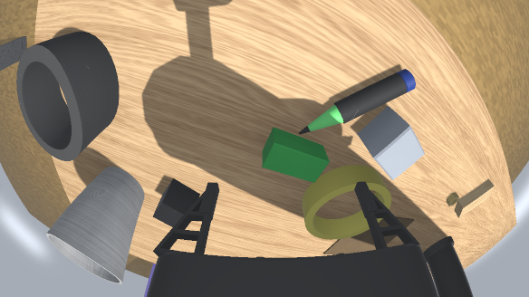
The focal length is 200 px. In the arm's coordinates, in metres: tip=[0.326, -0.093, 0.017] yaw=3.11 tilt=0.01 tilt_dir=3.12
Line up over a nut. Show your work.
Nut: pixel (452, 199)
Going straight down, the gripper lands at: (287, 173)
Error right in the image ≈ 0.258 m
Error up in the image ≈ -0.072 m
Image right, in the arm's axes = (cos(yaw), sin(yaw)) = (cos(3.11), sin(3.11)) = (-1.000, 0.032)
Image up, in the arm's axes = (-sin(yaw), cos(yaw)) = (-0.032, -1.000)
Move = error right · image right + error up · image up = 0.258 · (-1.000, 0.032) + (-0.072) · (-0.032, -1.000) = (-0.256, 0.080) m
Target = tip + move = (0.326, -0.093) + (-0.256, 0.080) = (0.070, -0.013) m
Distance to move = √((-0.256)² + 0.080²) = 0.268 m
Lined up already (within 0.02 m)? 0.268 ≥ 0.02, so no
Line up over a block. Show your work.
Block: pixel (293, 156)
Going straight down, the gripper lands at: (287, 173)
Error right in the image ≈ 0.003 m
Error up in the image ≈ 0.016 m
Image right, in the arm's axes = (cos(yaw), sin(yaw)) = (cos(3.11), sin(3.11)) = (-1.000, 0.032)
Image up, in the arm's axes = (-sin(yaw), cos(yaw)) = (-0.032, -1.000)
Move = error right · image right + error up · image up = 0.003 · (-1.000, 0.032) + 0.016 · (-0.032, -1.000) = (-0.004, -0.016) m
Target = tip + move = (0.326, -0.093) + (-0.004, -0.016) = (0.322, -0.109) m
Distance to move = √((-0.004)² + (-0.016)²) = 0.016 m
Lined up already (within 0.02 m)? 0.016 < 0.02, so yes
